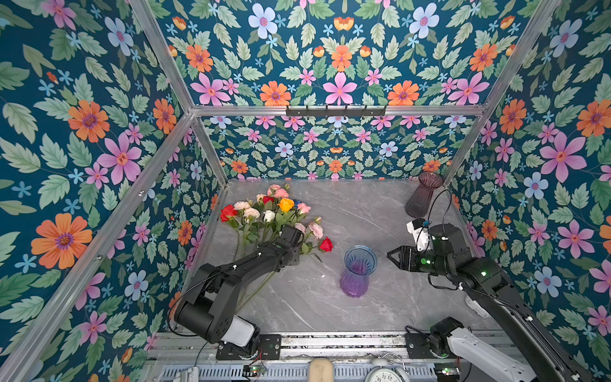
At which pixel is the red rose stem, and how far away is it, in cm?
(326, 245), 94.5 cm
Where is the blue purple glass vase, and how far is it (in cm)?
(361, 261), 77.0 cm
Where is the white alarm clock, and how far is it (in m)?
(391, 363), 0.702 m
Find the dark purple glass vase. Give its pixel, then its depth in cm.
(417, 205), 106.2 cm
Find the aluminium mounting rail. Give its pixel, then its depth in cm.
(378, 346), 76.0 cm
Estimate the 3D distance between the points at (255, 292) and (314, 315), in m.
0.234
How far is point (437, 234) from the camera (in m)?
0.536
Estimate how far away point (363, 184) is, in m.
1.208
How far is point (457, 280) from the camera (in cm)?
49.6
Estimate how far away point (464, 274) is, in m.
0.487
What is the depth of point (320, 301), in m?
0.849
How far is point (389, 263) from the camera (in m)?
0.936
